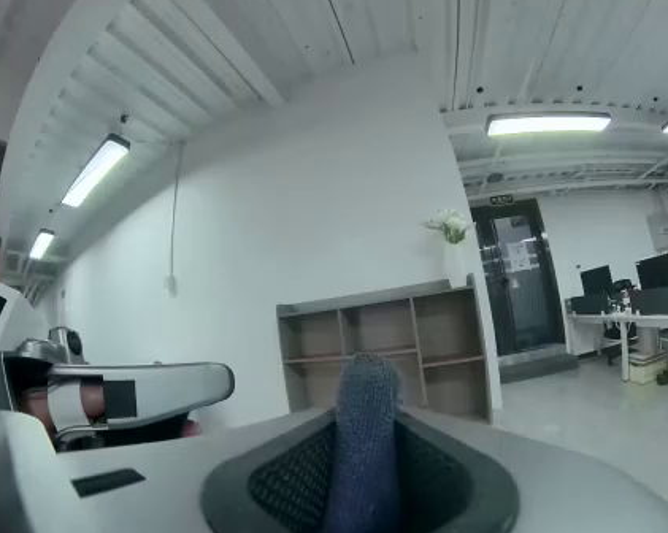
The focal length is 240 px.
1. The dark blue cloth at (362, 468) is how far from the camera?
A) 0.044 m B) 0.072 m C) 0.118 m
B) 0.072 m
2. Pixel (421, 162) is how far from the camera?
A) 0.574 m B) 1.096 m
B) 1.096 m
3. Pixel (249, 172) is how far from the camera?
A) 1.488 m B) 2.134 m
A) 1.488 m
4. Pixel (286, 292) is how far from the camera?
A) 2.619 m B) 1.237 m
B) 1.237 m
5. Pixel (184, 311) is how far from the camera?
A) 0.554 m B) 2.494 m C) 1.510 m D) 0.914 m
C) 1.510 m
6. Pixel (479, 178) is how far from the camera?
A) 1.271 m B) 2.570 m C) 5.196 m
B) 2.570 m
